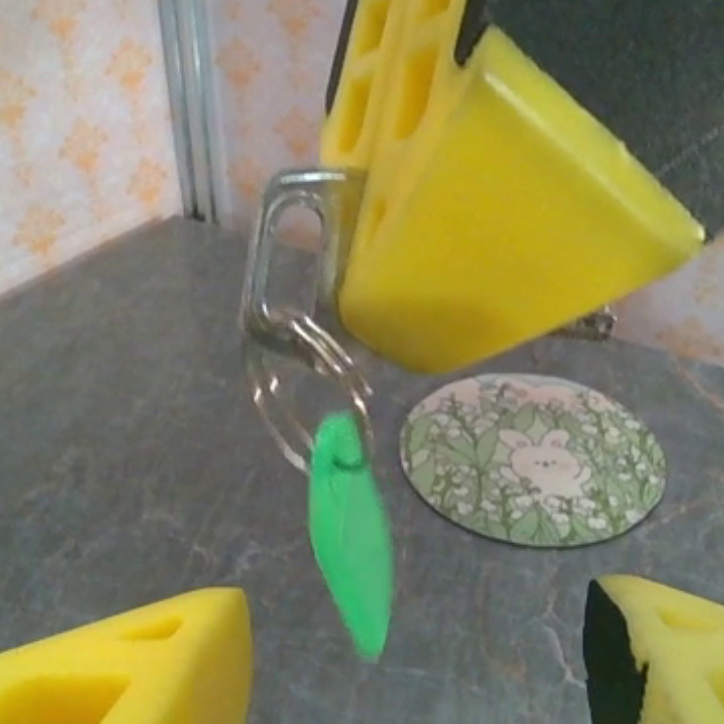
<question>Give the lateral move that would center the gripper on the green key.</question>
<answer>Left: 1 centimeter.</answer>
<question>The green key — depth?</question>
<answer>About 10 centimeters.</answer>
